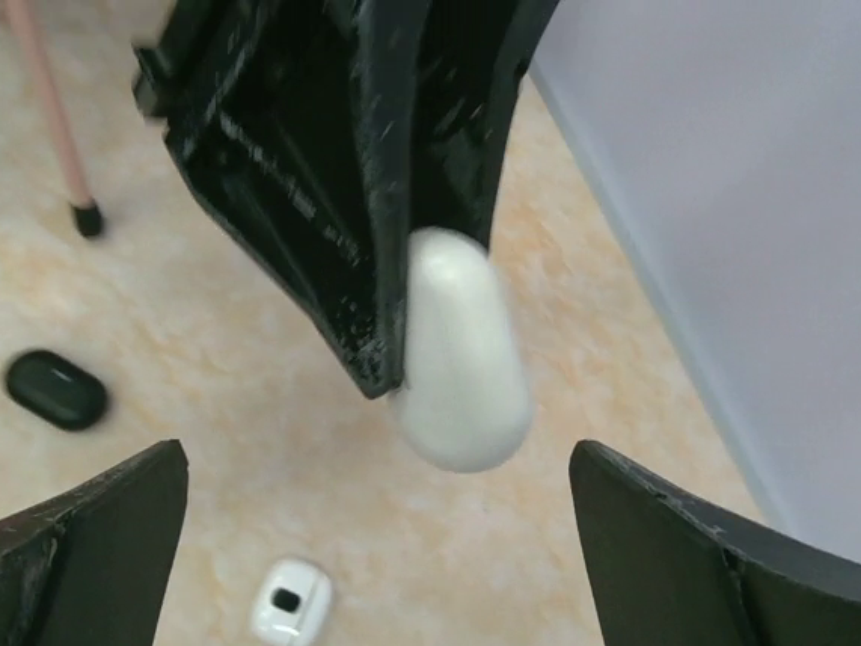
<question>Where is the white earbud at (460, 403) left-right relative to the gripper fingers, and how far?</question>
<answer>0.8 inches right</answer>
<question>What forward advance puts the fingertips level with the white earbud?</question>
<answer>0.7 inches</answer>
